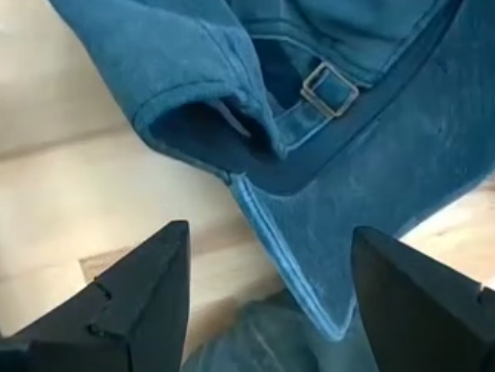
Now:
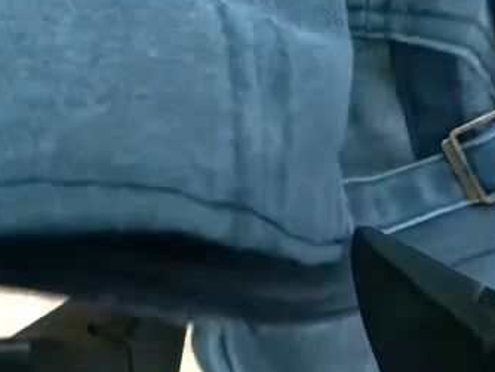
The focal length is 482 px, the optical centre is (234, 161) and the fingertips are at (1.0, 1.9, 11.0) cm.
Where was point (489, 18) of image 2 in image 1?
[294, 14]
